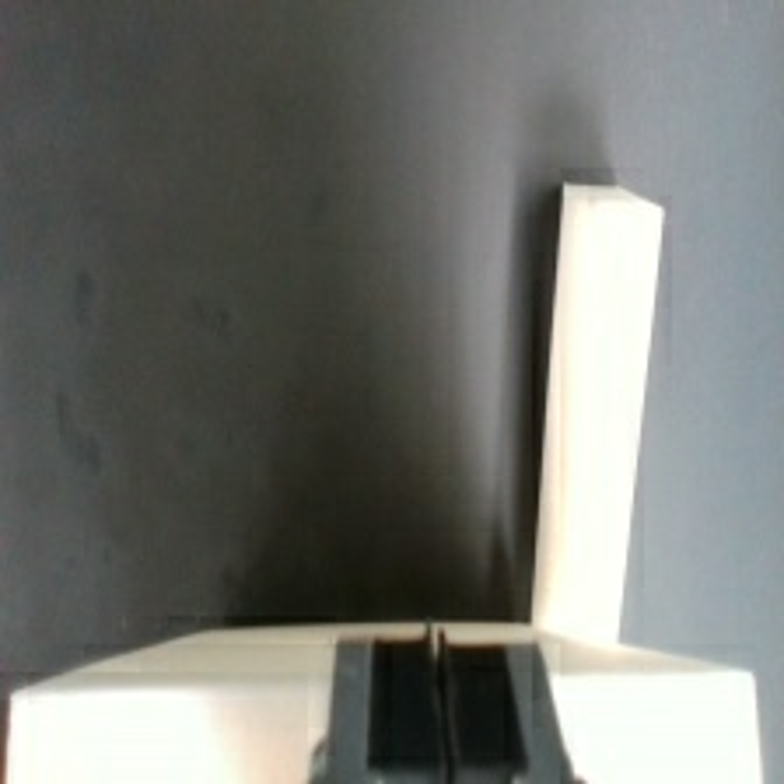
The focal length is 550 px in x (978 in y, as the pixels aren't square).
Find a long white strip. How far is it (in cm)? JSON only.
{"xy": [610, 239], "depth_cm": 17.0}
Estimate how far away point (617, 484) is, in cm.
18.4
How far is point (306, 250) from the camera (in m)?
0.192
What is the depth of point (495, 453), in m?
0.210
